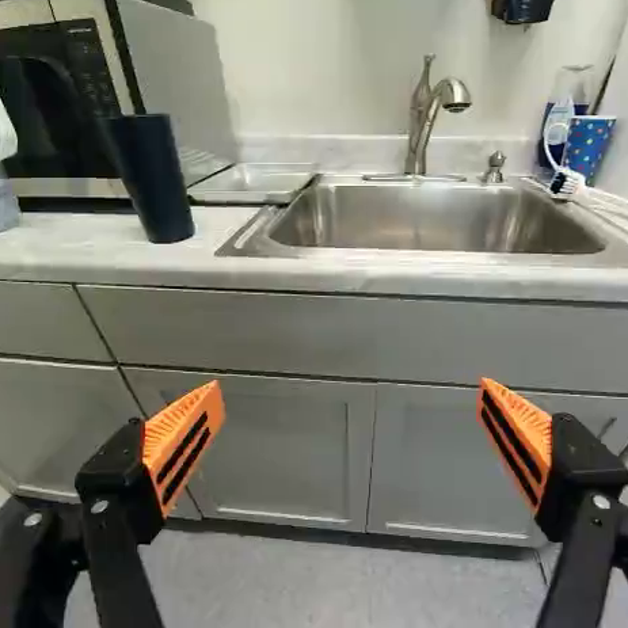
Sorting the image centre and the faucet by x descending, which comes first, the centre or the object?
the object

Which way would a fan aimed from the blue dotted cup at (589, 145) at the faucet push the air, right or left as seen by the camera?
left

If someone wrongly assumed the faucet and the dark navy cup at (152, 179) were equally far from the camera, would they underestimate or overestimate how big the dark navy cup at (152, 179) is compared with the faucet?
overestimate

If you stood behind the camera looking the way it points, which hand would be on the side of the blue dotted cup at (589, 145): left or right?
right

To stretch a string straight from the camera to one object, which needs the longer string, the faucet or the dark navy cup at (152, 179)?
the faucet

